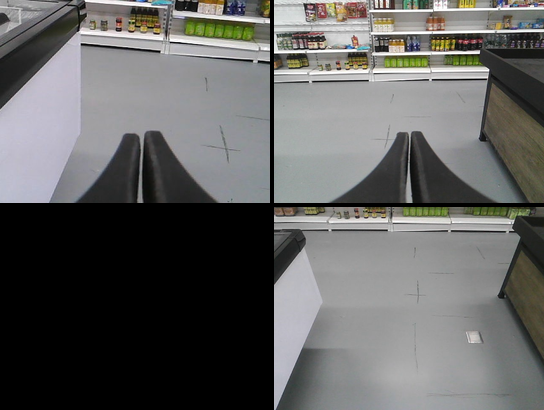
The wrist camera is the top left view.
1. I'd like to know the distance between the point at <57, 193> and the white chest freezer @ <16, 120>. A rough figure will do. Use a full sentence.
The vector from the point at <57, 193> to the white chest freezer @ <16, 120> has a length of 3 feet.
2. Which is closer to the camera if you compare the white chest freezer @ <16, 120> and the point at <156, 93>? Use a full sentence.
Of the white chest freezer @ <16, 120> and the point at <156, 93>, the camera is closer to the white chest freezer @ <16, 120>.
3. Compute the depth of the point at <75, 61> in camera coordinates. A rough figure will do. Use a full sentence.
From the lens, the point at <75, 61> is about 3 feet away.
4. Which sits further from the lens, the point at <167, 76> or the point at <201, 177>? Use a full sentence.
As for the point at <201, 177> and the point at <167, 76>, the farther away is the point at <167, 76>.
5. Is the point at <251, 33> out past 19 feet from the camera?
No
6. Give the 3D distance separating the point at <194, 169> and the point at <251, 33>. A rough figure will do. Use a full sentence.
The 3D distance between the point at <194, 169> and the point at <251, 33> comes to 7 feet.
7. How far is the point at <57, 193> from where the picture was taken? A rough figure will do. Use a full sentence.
The point at <57, 193> lies at roughly 5 feet from the camera.
